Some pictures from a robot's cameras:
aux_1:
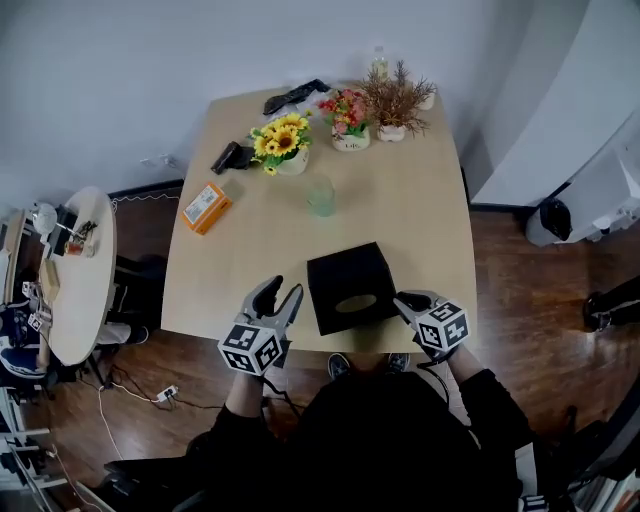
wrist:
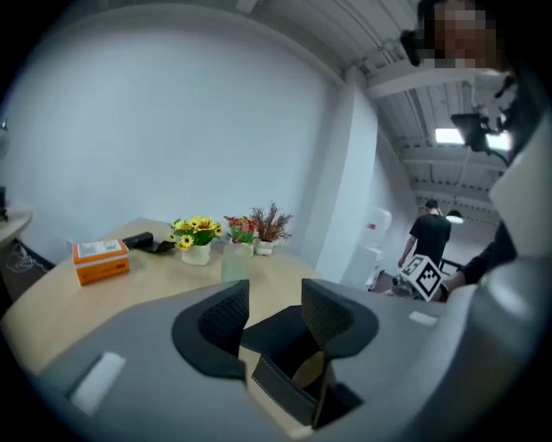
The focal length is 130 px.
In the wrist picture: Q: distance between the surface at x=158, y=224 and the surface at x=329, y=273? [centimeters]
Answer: approximately 141.8 cm
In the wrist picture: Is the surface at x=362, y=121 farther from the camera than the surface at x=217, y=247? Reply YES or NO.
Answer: YES
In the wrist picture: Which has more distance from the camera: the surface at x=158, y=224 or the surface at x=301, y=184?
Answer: the surface at x=301, y=184
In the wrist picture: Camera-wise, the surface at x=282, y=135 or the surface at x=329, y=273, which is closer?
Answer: the surface at x=282, y=135
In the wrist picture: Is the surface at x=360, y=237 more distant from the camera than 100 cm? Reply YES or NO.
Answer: YES
